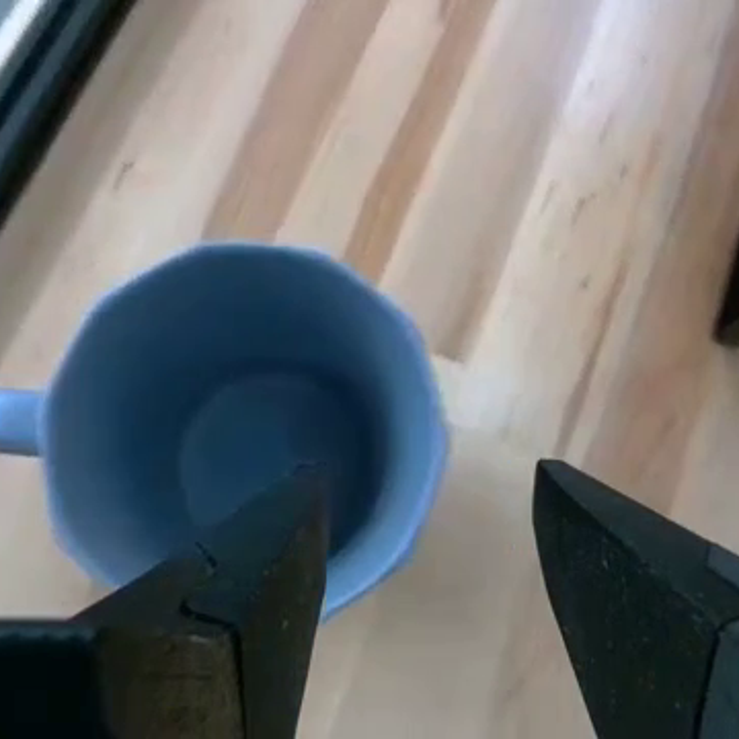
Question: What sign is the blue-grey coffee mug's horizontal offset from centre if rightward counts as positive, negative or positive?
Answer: negative

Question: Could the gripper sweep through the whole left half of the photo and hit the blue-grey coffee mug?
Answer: yes

